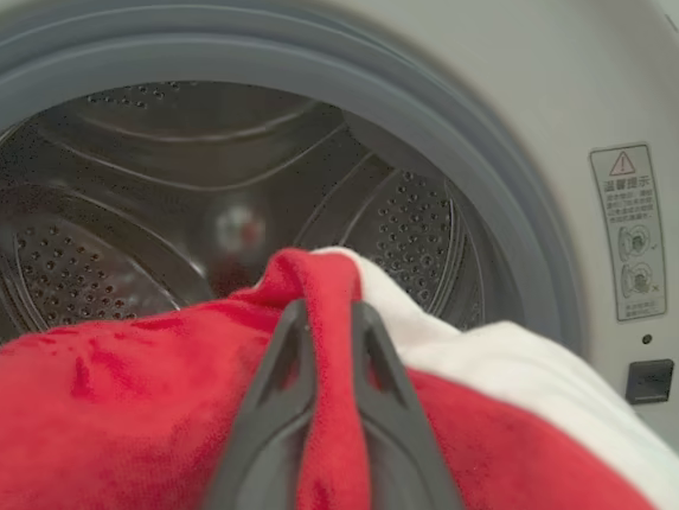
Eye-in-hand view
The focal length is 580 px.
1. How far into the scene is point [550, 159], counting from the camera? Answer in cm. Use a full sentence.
From the viewpoint of this photo, point [550, 159] is 22.5 cm away.
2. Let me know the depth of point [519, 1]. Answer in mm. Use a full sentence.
Point [519, 1] lies at roughly 203 mm from the camera.
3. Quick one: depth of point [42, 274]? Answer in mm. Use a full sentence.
The z-distance from the camera to point [42, 274] is 549 mm.
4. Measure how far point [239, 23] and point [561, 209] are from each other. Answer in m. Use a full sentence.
The real-world distance between point [239, 23] and point [561, 209] is approximately 0.141 m.
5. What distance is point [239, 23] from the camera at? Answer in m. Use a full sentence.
In this image, the depth of point [239, 23] is roughly 0.193 m.
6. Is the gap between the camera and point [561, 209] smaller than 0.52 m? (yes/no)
Yes
